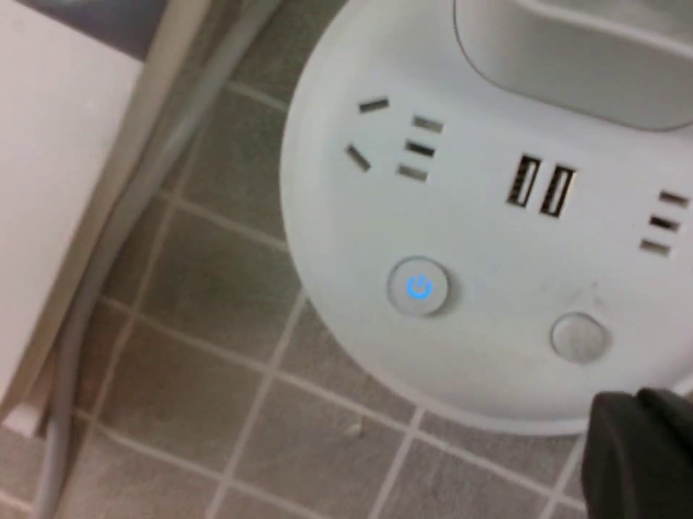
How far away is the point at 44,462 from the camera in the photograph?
8.85 inches

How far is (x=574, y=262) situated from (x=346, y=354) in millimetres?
78

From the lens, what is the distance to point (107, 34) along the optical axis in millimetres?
167

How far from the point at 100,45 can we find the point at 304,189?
60 mm

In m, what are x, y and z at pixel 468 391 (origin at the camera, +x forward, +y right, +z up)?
(0.173, 0.033, -0.035)

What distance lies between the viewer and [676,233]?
0.159 meters

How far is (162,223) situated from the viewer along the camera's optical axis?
0.210 meters

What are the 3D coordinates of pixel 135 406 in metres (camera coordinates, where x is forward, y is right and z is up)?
(0.218, -0.068, -0.048)

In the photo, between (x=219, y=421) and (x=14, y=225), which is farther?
(x=219, y=421)

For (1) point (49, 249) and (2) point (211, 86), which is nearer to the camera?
(1) point (49, 249)

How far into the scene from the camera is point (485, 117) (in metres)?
0.162

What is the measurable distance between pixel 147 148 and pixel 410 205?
0.077 m

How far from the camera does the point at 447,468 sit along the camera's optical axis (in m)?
0.206

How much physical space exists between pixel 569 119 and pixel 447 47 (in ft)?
0.115

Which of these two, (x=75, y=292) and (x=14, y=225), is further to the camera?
(x=75, y=292)

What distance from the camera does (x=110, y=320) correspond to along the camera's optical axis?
21.6cm

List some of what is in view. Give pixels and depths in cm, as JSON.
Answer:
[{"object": "plain round button", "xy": [577, 336], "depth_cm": 16.5}, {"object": "blue-lit power button", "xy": [419, 288], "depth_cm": 16.8}]

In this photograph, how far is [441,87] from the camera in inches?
6.40
